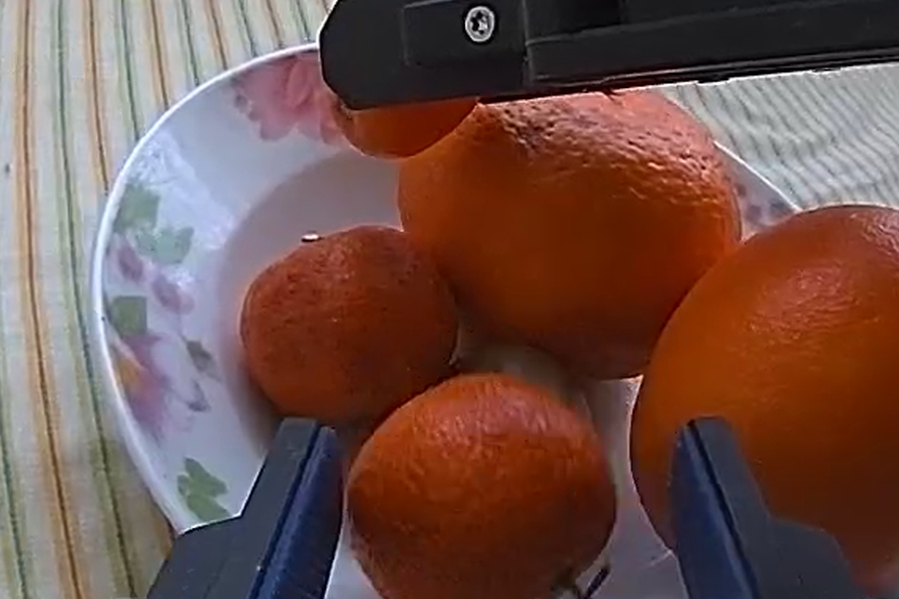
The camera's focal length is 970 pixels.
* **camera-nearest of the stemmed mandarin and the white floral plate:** stemmed mandarin
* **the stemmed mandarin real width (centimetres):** 4.0
